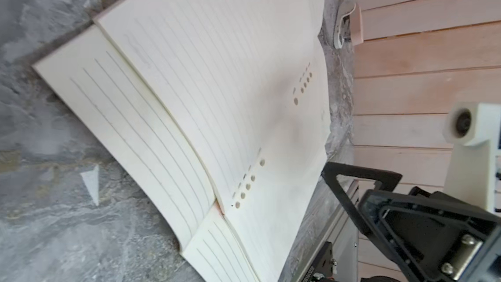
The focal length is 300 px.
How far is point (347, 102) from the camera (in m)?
0.557
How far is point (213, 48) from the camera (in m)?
0.208
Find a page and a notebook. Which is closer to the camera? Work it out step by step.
Page: at (86, 71), depth: about 14.2 cm
Notebook: at (191, 78), depth: about 19.2 cm
Depths: 14.2 < 19.2
Closer to the camera: page
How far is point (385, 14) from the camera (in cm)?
55.1
